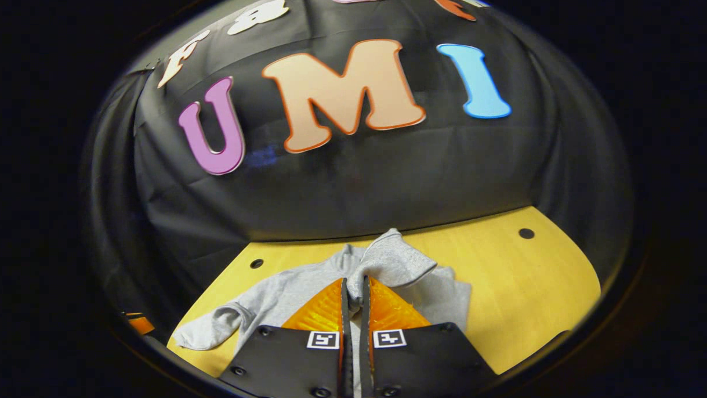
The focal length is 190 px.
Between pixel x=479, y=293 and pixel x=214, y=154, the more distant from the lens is pixel x=214, y=154.
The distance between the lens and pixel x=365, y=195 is 0.530 m.
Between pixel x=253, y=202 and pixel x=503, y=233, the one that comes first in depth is pixel x=503, y=233.
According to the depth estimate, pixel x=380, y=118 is 0.438 m from the camera.
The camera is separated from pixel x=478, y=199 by 0.492 m.
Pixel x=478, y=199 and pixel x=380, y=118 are 0.402 m apart.
